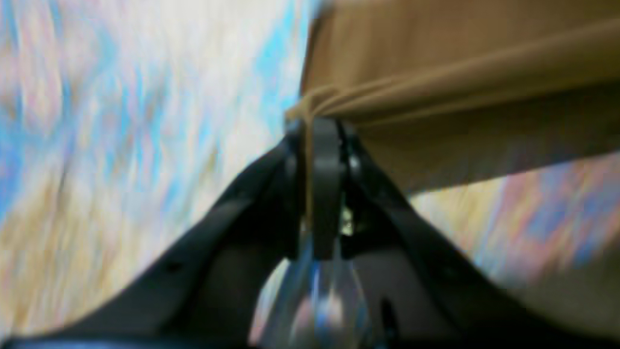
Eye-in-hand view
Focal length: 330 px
From the viewpoint of this photo, the spot at pixel (x=241, y=155) is 21.2 centimetres away.
distance from the spot at pixel (x=616, y=141) to the spot at pixel (x=91, y=249) is roughly 33.2 centimetres
The spot at pixel (x=91, y=249) lies at roughly 20.5 centimetres from the camera.
The estimated depth of the spot at pixel (x=530, y=131) from the camera is 19.3 centimetres.
From the spot at pixel (x=241, y=155) to the spot at pixel (x=301, y=279) it is 8.5 centimetres.
The distance from the camera to the spot at pixel (x=268, y=64) is 22.3 centimetres.
The distance from the camera to the spot at pixel (x=616, y=141) comes out to 19.6 centimetres.
The spot at pixel (x=301, y=279) lies at roughly 19.7 centimetres from the camera.
